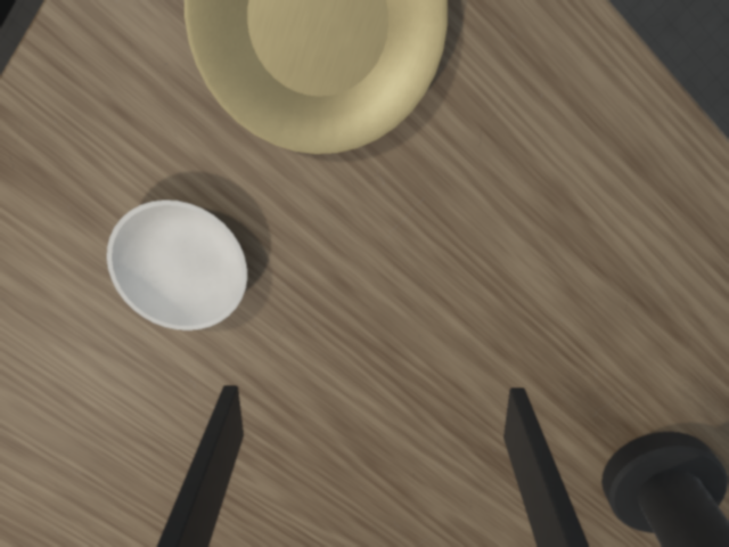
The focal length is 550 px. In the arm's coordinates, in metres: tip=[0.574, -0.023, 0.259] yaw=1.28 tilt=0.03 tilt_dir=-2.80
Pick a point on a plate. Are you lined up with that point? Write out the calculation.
Plate: at (317, 65)
Going straight down, the gripper lands at: (380, 191)
Offset right in the picture: about -0.039 m
Offset up in the picture: about 0.077 m
Picture right, in the arm's axes = (cos(yaw), sin(yaw)) = (cos(1.28), sin(1.28)) = (0.287, 0.958)
Picture up, in the arm's axes = (-sin(yaw), cos(yaw)) = (-0.958, 0.287)
Move = offset right * picture right + offset up * picture up = -0.039 * (0.287, 0.958) + 0.077 * (-0.958, 0.287) = (-0.085, -0.015) m
New position = tip + move = (0.574, -0.023) + (-0.085, -0.015) = (0.489, -0.038) m
Distance to move = sqrt((-0.085)^2 + (-0.015)^2) = 0.086 m
Lined up (within 0.02 m)? 0.086 >= 0.02, so no
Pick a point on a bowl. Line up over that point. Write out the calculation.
Bowl: at (177, 264)
Going straight down, the gripper lands at: (380, 191)
Offset right in the picture: about -0.142 m
Offset up in the picture: about -0.053 m
Picture right, in the arm's axes = (cos(yaw), sin(yaw)) = (cos(1.28), sin(1.28)) = (0.287, 0.958)
Picture up, in the arm's axes = (-sin(yaw), cos(yaw)) = (-0.958, 0.287)
Move = offset right * picture right + offset up * picture up = -0.142 * (0.287, 0.958) + (-0.053) * (-0.958, 0.287) = (0.010, -0.151) m
New position = tip + move = (0.574, -0.023) + (0.010, -0.151) = (0.584, -0.174) m
Distance to move = sqrt(0.010^2 + (-0.151)^2) = 0.151 m
Lined up before the move (within 0.02 m)? 0.151 >= 0.02, so no
